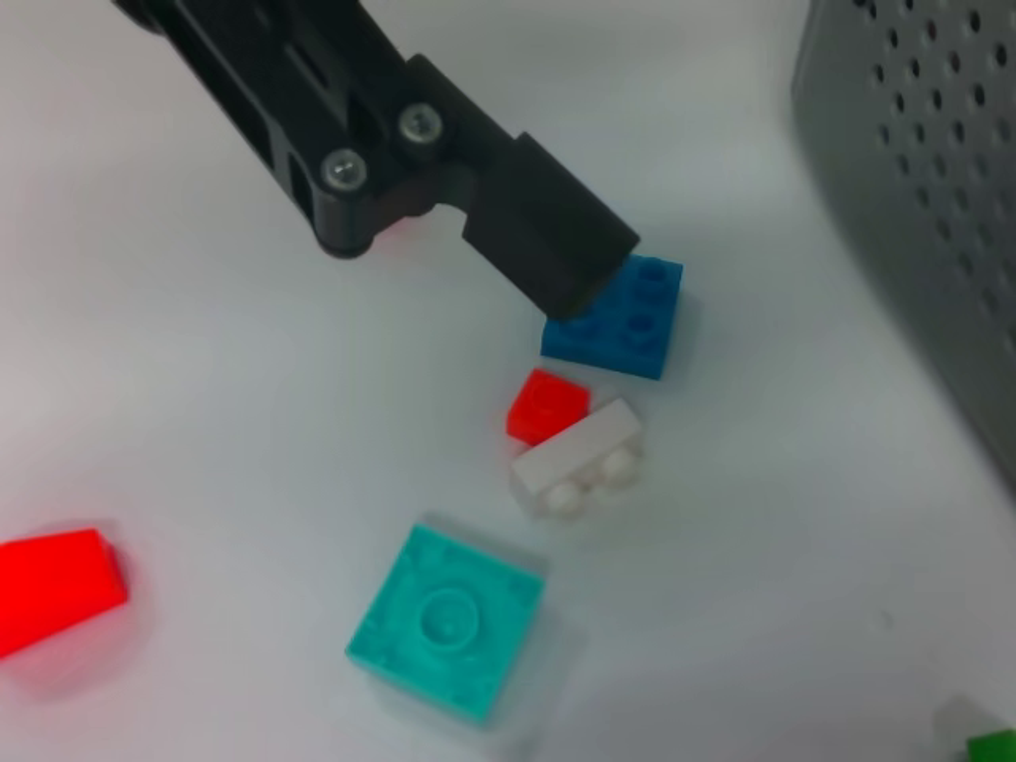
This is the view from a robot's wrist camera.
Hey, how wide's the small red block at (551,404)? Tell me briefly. Approximately 0.015m.
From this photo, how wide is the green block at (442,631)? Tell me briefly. 0.032m or so.
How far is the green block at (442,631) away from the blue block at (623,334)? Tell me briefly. Approximately 0.086m.
